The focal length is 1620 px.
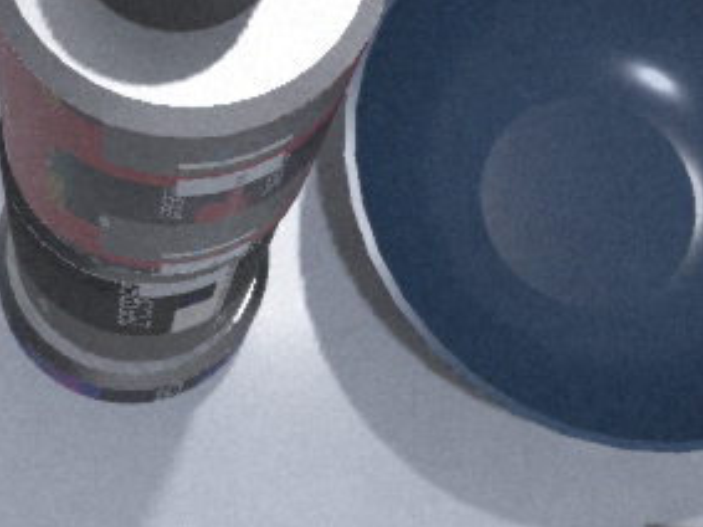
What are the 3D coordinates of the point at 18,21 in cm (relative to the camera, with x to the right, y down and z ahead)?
(-5.7, -4.1, 27.3)

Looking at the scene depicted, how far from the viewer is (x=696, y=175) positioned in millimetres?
559

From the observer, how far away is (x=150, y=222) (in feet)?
1.08

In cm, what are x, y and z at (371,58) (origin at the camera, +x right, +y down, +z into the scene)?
(0.6, -6.3, 50.0)

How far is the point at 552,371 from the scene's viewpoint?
523 millimetres

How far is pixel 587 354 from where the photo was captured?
0.53m

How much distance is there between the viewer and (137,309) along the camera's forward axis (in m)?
0.41

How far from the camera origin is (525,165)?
550mm

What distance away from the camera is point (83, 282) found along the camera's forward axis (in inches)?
15.39

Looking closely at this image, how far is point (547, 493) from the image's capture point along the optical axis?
0.53 m
